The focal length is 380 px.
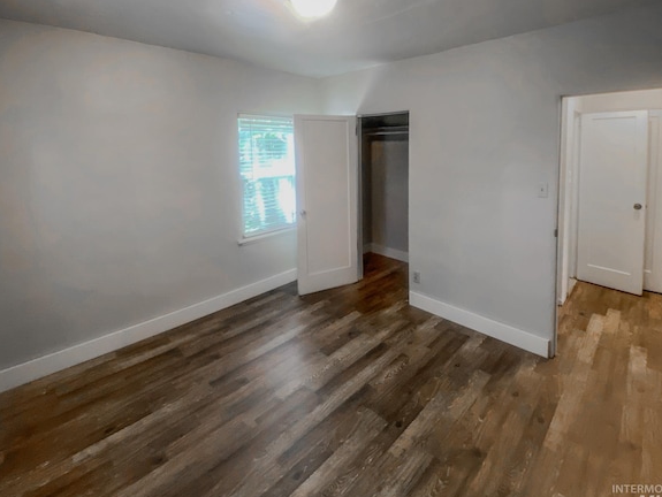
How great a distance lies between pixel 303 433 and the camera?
2263 millimetres

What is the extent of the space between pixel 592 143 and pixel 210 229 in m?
4.34

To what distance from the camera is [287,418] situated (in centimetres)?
239

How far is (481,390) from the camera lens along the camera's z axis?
260 cm

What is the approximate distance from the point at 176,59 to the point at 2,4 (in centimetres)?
127

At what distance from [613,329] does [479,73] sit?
2.57 m

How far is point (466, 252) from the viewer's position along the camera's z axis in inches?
137

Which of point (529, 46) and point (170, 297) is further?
point (170, 297)

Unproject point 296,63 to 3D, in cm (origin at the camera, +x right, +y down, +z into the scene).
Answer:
(-35, -189, 394)

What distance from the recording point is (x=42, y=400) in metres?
2.66

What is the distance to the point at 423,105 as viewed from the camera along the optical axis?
3610mm

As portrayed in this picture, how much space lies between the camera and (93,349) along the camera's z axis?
3.19 meters

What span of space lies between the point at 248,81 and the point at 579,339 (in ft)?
13.2

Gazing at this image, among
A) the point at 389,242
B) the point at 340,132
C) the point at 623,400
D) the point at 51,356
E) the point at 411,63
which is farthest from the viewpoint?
the point at 389,242

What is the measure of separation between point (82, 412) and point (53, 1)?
2574 millimetres

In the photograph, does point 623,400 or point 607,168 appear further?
point 607,168

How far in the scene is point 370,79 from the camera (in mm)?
4093

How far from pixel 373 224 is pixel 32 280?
4.43 m

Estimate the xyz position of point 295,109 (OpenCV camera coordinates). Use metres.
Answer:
(-0.42, -1.65, 4.57)

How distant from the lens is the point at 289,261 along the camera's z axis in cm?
483

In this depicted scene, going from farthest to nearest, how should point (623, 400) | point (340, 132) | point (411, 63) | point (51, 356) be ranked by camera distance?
point (340, 132) → point (411, 63) → point (51, 356) → point (623, 400)

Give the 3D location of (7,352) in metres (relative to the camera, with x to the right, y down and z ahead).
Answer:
(-2.35, 0.76, 2.79)

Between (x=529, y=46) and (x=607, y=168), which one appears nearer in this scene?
(x=529, y=46)
